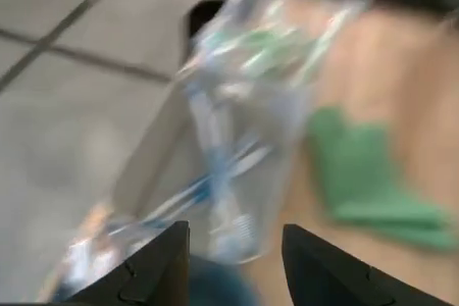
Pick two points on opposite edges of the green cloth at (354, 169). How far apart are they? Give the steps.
Real span ≈ 16.8 cm
Edges: (314, 113), (407, 242)
Span in pixels = √((407 - 314)² + (242 - 113)²) = 159 px
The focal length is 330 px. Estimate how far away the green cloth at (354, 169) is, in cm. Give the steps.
Distance = focal length · real span / span in pixels = 330 · 16.8 / 159 = 34.9 cm
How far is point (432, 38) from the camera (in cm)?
50.5
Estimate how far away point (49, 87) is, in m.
1.68
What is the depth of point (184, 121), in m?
0.39
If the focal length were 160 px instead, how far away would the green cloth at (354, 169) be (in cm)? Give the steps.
Distance = focal length · real span / span in pixels = 160 · 16.8 / 159 = 16.9 cm
